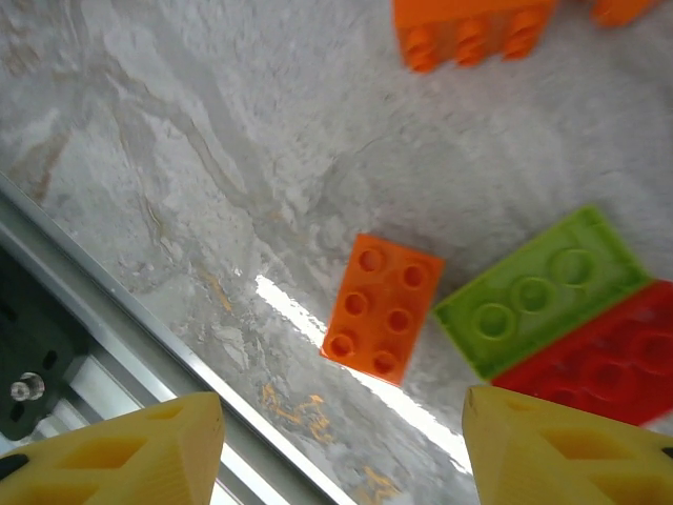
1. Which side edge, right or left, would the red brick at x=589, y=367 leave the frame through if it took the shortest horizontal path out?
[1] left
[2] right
2
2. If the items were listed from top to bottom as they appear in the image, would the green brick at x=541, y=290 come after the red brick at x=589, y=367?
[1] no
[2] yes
1
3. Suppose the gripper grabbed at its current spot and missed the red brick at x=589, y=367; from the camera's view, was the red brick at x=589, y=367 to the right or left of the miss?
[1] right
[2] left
1
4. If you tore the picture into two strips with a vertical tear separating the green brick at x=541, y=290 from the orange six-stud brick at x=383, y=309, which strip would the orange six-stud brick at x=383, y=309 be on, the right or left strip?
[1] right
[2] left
2
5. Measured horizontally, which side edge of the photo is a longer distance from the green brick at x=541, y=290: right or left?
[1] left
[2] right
1
